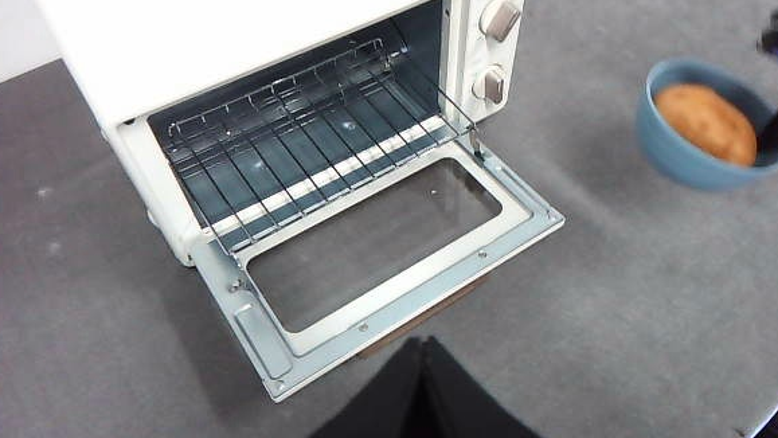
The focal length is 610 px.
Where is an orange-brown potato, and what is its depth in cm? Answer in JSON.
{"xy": [696, 112], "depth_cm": 51.3}
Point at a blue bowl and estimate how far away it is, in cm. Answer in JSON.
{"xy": [669, 152], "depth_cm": 50.2}
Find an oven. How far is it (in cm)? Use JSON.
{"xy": [290, 75], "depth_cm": 62.4}
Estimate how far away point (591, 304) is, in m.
0.55
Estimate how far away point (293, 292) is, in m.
0.55
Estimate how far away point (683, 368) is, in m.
0.51
